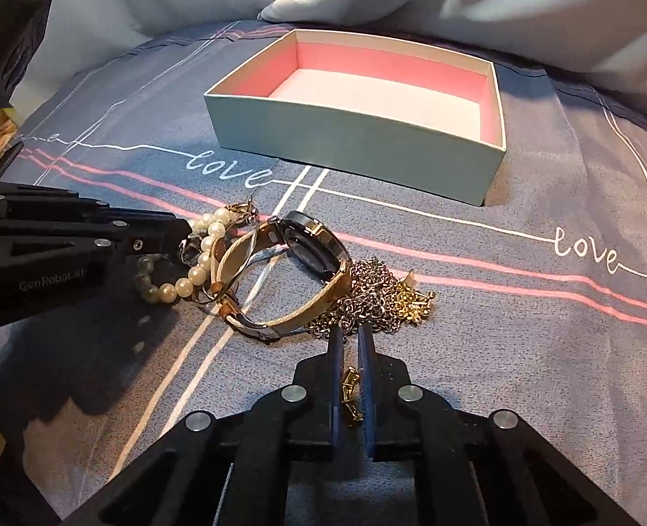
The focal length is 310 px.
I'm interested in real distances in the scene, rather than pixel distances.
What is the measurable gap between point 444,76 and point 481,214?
16.2 cm

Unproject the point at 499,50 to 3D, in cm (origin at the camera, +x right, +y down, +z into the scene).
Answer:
(23.0, -28.5, 29.3)

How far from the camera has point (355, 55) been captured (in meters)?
0.258

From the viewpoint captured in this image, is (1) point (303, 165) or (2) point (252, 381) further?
(1) point (303, 165)

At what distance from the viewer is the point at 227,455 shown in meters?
0.064

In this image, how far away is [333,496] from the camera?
3.83 inches

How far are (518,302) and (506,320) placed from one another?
0.53 inches

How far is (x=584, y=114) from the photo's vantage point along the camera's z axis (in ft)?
0.780

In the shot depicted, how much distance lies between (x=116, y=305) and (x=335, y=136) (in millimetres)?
165

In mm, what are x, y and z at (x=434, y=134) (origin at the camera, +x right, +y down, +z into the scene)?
(60, -70, 152)

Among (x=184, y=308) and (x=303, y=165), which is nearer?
(x=184, y=308)

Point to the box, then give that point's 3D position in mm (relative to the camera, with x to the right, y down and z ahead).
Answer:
(348, 139), at (14, -75, 178)

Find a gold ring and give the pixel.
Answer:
[350, 393]

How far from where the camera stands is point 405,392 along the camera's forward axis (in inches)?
3.08

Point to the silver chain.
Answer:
[373,294]

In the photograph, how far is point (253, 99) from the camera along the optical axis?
0.574ft

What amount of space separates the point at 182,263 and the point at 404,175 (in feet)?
0.468

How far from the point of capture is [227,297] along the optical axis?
140 mm

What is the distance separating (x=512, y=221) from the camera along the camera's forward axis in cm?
16.8

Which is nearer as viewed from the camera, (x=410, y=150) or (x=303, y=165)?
(x=410, y=150)

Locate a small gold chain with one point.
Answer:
[410,303]
